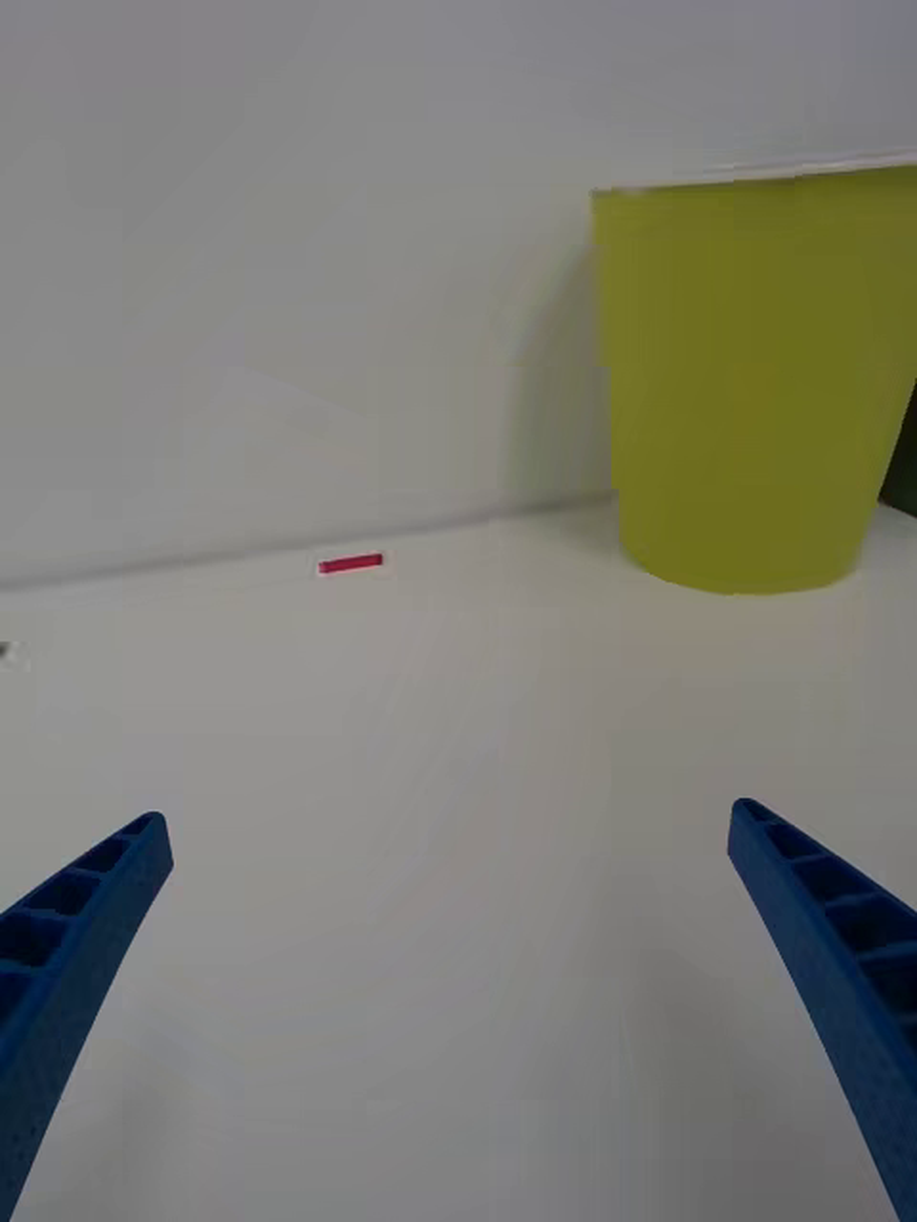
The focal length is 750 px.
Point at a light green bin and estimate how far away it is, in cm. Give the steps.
Pixel: (755, 384)
Edge pixels: (753, 179), (777, 593)
Size in the image = sqrt((777 - 753)^2 + (593 - 179)^2) = 415 px
True size ≈ 22.8 cm
Depth = focal length * true size / size in the image = 750 * 22.8 / 415 = 41.2 cm
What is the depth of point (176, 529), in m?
0.559
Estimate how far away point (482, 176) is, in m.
0.470
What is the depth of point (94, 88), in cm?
41.3
